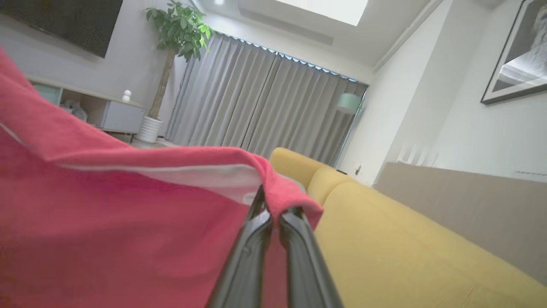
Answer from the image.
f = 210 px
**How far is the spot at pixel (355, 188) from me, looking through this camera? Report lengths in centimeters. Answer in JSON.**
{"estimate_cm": 109.3}

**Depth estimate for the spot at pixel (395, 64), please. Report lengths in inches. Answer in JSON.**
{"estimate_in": 89.0}

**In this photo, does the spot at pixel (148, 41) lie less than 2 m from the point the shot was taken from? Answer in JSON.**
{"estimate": false}

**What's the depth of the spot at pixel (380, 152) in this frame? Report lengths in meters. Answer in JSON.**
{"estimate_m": 1.650}

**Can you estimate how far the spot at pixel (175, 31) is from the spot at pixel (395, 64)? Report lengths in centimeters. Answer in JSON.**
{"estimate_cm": 269.5}

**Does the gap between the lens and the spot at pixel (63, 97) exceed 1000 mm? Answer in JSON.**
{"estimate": true}

